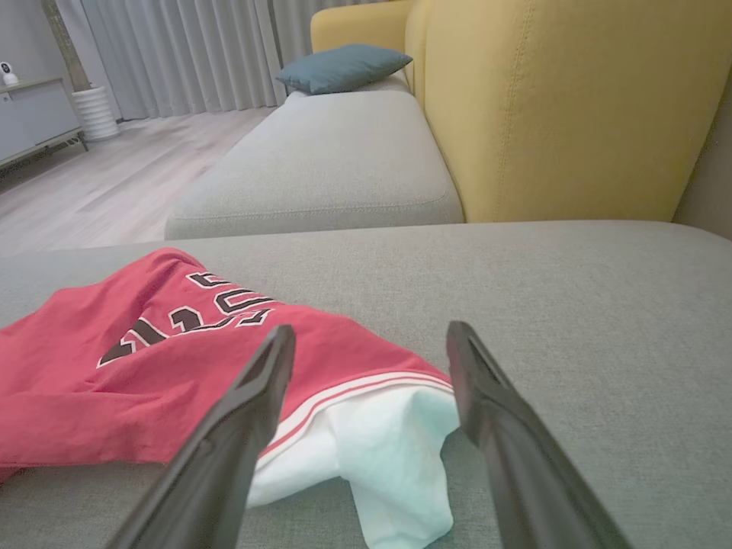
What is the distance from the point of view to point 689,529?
17.7 cm

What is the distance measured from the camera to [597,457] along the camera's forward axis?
21.2 centimetres

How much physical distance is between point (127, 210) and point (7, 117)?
4.333 feet

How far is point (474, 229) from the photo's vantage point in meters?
0.474

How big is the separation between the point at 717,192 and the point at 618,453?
0.508m

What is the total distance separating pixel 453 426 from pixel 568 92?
47.7cm

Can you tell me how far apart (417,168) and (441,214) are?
0.134 metres

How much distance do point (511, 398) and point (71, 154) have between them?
3.570 metres

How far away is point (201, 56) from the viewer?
345.9 centimetres

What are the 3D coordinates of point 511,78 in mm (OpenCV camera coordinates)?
(192, -260, 514)

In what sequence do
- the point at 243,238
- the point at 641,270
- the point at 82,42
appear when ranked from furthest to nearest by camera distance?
the point at 82,42, the point at 243,238, the point at 641,270

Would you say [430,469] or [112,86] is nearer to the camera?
[430,469]

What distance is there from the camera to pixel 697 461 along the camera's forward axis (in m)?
0.205

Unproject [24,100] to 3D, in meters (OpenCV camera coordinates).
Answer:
(-2.100, -1.074, 2.290)

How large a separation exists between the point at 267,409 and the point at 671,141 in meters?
0.655

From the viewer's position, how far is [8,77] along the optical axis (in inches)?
96.76

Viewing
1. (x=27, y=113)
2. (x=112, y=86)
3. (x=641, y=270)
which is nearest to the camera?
(x=641, y=270)

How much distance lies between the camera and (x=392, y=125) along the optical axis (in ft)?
3.374

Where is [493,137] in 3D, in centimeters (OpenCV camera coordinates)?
(18.7, -20.0, 56.6)

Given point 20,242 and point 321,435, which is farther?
point 20,242

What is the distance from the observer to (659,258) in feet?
1.267

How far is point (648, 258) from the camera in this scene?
1.268 feet

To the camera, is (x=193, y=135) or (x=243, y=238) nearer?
(x=243, y=238)
